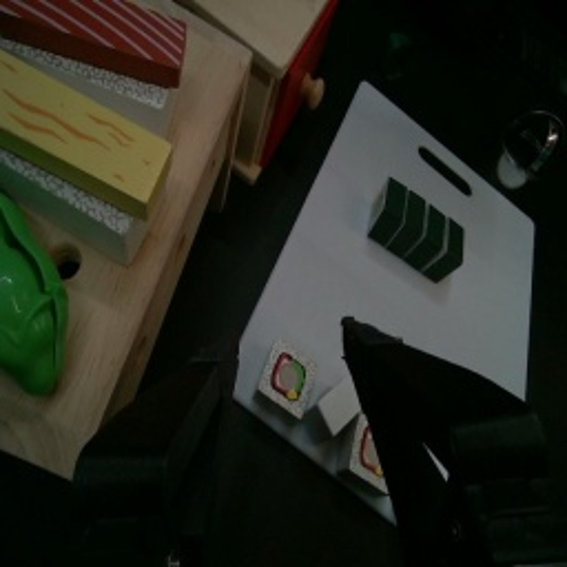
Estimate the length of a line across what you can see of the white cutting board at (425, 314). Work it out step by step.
True size ~ 27.7 cm
Opposite edges: (283, 248), (526, 362)
Apparent size = sqrt((526 - 283)**2 + (362 - 248)**2) = 268 px
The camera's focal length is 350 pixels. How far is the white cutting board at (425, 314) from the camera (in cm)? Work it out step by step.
Depth = focal length * true size / apparent size = 350 * 27.7 / 268 = 36.2 cm
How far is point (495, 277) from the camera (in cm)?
39.4
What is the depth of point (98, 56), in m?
0.149
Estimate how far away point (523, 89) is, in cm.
55.4
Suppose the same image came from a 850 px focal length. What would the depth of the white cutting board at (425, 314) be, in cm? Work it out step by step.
Depth = focal length * true size / apparent size = 850 * 27.7 / 268 = 87.9 cm
